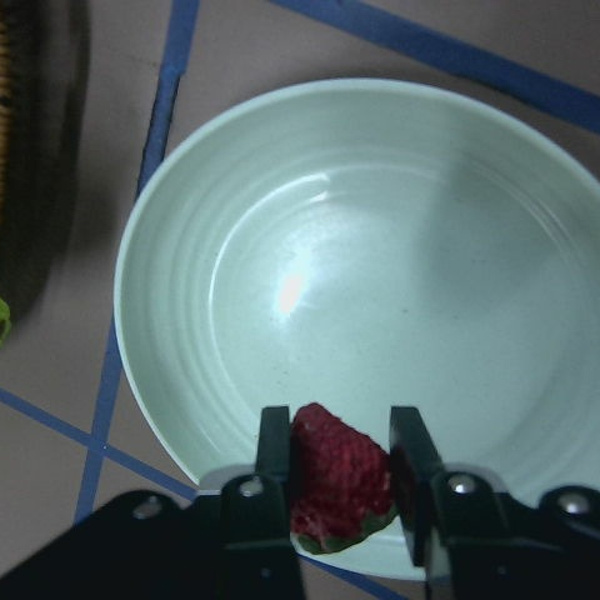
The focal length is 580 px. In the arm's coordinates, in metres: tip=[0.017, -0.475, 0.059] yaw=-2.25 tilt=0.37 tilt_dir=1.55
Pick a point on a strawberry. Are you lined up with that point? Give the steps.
Strawberry: pixel (341, 500)
Spot straight below the gripper: (342, 440)
Error right in the picture ≈ 0.006 m
Error up in the picture ≈ 0.004 m
Picture right, in the arm's axes = (cos(yaw), sin(yaw)) = (cos(-2.25), sin(-2.25)) = (-0.628, -0.778)
Picture up, in the arm's axes = (-sin(yaw), cos(yaw)) = (0.778, -0.628)
Move = error right · picture right + error up · picture up = 0.006 · (-0.628, -0.778) + 0.004 · (0.778, -0.628) = (-0.001, -0.007) m
Target = tip + move = (0.017, -0.475) + (-0.001, -0.007) = (0.016, -0.482) m
Distance to move = √((-0.001)² + (-0.007)²) = 0.007 m
Lined up (within 0.02 m)? 0.007 < 0.02, so yes
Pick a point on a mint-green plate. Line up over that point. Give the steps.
Mint-green plate: pixel (360, 246)
Spot straight below the gripper: (342, 440)
Error right in the picture ≈ -0.012 m, after correcting for the viewing angle (in raw pixels, the point is right of the landing spot)
Error up in the picture ≈ 0.032 m
Picture right, in the arm's axes = (cos(yaw), sin(yaw)) = (cos(-2.25), sin(-2.25)) = (-0.628, -0.778)
Picture up, in the arm's axes = (-sin(yaw), cos(yaw)) = (0.778, -0.628)
Move = error right · picture right + error up · picture up = -0.012 · (-0.628, -0.778) + 0.032 · (0.778, -0.628) = (0.032, -0.011) m
Target = tip + move = (0.017, -0.475) + (0.032, -0.011) = (0.049, -0.486) m
Distance to move = √(0.032² + (-0.011)²) = 0.034 m
Lined up to begin with (within 0.02 m)? 0.034 ≥ 0.02, so no
